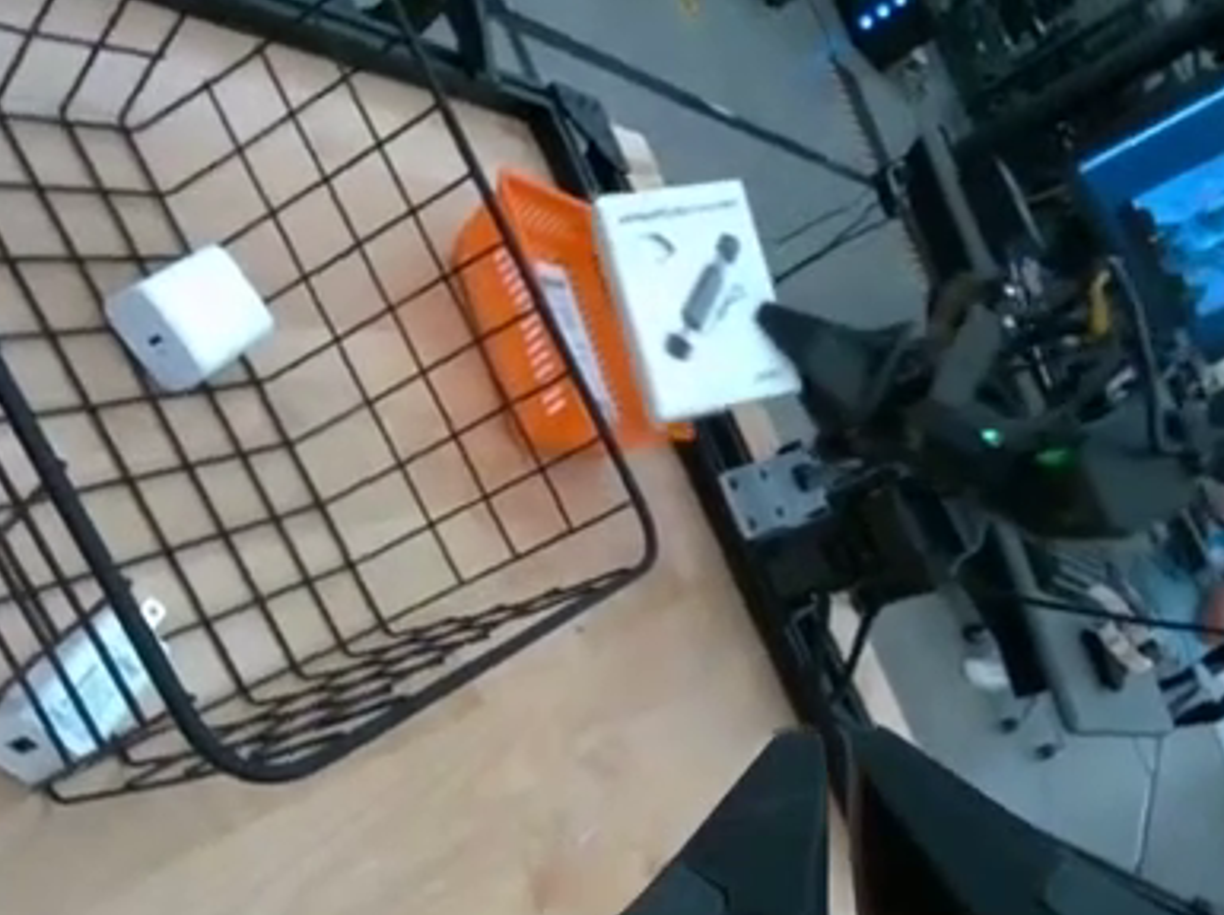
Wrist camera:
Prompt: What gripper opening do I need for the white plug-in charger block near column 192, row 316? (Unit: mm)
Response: 50

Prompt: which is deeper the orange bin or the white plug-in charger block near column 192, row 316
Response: orange bin

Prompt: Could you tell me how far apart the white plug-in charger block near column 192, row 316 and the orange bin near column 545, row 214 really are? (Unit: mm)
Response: 251

